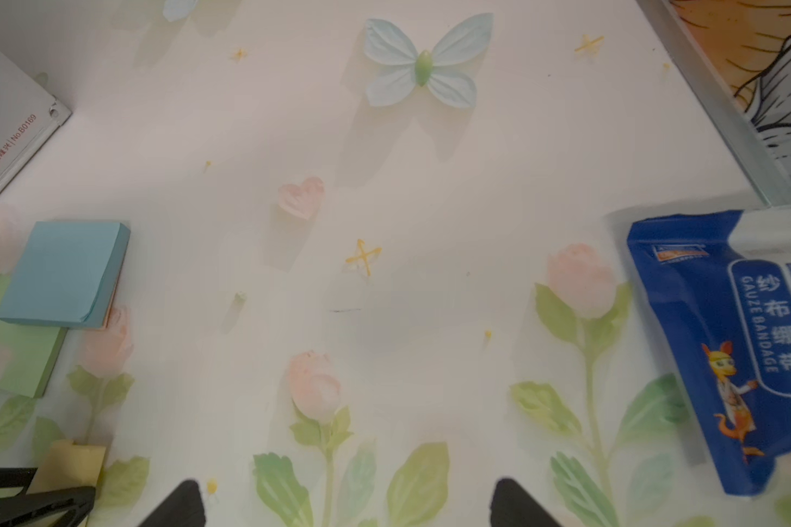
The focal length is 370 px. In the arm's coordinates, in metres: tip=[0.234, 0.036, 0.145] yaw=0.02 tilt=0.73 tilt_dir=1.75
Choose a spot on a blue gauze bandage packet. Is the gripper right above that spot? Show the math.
Blue gauze bandage packet: at (739, 349)
Spot straight below the gripper: (381, 429)
Offset right in the picture ≈ 0.196 m
Offset up in the picture ≈ 0.045 m
Picture right, in the arm's axes = (cos(yaw), sin(yaw)) = (cos(0.02), sin(0.02)) = (1.000, 0.020)
Picture up, in the arm's axes = (-sin(yaw), cos(yaw)) = (-0.020, 1.000)
Move = offset right · picture right + offset up · picture up = 0.196 · (1.000, 0.020) + 0.045 · (-0.020, 1.000) = (0.195, 0.049) m
Target = tip + move = (0.234, 0.036) + (0.195, 0.049) = (0.429, 0.085) m
Length of the move = √(0.195² + 0.049²) = 0.201 m
Lined up (within 0.02 m)? 0.201 ≥ 0.02, so no
